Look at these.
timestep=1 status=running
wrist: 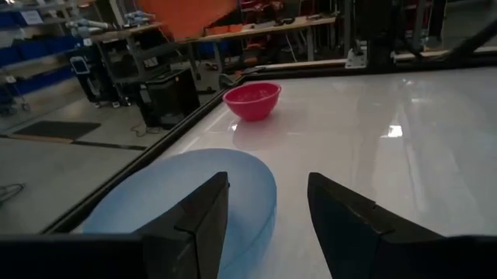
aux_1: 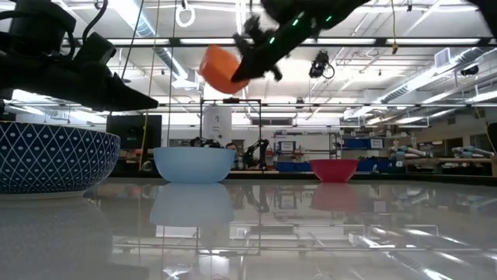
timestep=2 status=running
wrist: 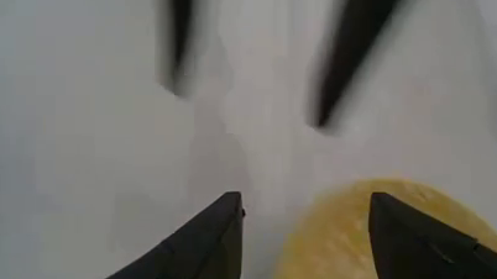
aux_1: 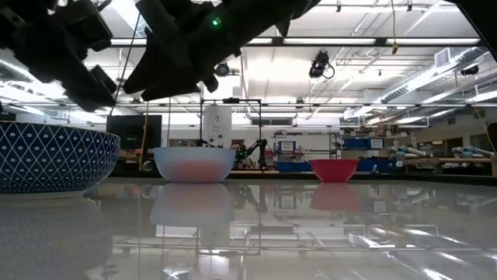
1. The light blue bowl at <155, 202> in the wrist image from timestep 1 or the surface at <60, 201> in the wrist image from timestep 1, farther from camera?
surface at <60, 201> in the wrist image from timestep 1
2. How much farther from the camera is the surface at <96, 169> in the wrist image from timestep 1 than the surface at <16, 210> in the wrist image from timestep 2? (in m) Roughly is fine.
2.0
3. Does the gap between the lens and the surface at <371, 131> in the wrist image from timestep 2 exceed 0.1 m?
yes
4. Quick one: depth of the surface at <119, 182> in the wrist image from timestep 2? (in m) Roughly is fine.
0.2
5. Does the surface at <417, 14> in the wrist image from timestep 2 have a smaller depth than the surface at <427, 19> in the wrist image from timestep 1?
yes
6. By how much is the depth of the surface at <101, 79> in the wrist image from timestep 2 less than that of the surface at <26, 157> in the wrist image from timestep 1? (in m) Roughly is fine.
2.5
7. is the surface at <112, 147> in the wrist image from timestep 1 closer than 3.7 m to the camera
yes
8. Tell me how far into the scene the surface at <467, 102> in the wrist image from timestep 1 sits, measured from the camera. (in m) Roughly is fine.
0.4
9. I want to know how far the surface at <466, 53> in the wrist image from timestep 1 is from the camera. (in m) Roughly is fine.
0.5
